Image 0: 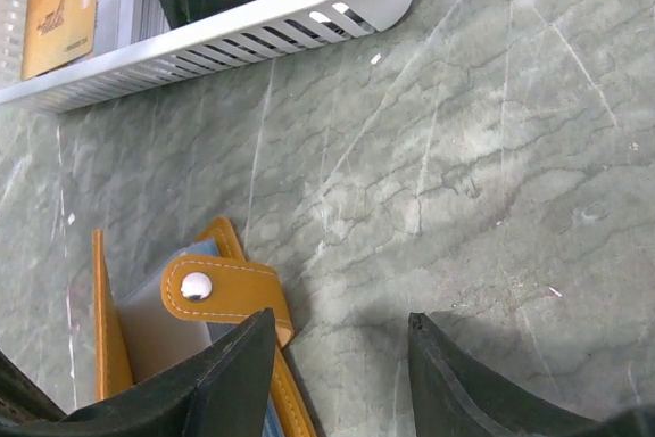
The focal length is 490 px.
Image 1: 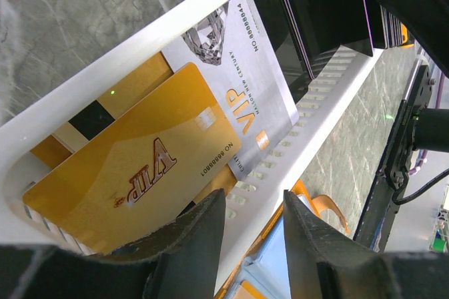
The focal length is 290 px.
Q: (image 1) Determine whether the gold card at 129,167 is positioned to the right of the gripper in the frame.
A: no
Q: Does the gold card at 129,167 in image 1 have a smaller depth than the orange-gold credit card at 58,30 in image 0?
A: yes
